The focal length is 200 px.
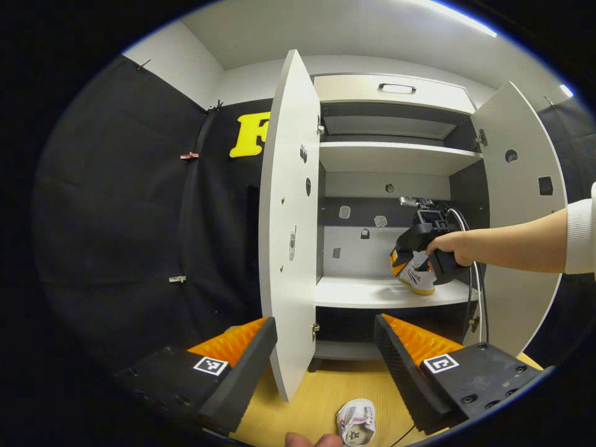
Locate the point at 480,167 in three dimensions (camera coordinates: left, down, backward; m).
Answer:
(-0.512, -0.189, -0.362)

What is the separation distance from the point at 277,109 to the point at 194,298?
1.088 meters

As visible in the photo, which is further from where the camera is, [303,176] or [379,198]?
[379,198]

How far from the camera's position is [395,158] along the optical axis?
0.516 metres

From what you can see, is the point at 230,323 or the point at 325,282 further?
the point at 230,323

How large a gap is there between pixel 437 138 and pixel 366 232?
53.6 cm

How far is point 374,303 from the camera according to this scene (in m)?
0.420

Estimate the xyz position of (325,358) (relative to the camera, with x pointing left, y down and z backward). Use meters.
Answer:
(-0.062, 0.433, -0.436)

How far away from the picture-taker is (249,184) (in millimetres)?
928

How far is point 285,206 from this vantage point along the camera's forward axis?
277mm

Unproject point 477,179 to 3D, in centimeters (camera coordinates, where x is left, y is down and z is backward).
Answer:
(-52.0, -15.2, -39.0)

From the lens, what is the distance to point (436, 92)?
0.360m

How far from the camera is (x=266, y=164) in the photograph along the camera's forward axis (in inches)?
9.21

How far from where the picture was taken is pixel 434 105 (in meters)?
0.367

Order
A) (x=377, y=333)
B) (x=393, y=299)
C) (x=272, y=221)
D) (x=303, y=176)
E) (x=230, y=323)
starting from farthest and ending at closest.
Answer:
(x=230, y=323), (x=393, y=299), (x=303, y=176), (x=272, y=221), (x=377, y=333)

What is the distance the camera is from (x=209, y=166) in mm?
950

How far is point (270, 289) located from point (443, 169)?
2.264 ft

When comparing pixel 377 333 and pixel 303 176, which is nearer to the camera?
pixel 377 333

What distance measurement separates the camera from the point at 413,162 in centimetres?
52.7

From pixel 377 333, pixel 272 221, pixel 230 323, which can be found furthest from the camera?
pixel 230 323

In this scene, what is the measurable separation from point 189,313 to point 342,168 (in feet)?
3.678

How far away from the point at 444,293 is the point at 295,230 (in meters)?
0.472

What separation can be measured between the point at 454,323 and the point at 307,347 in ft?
1.665
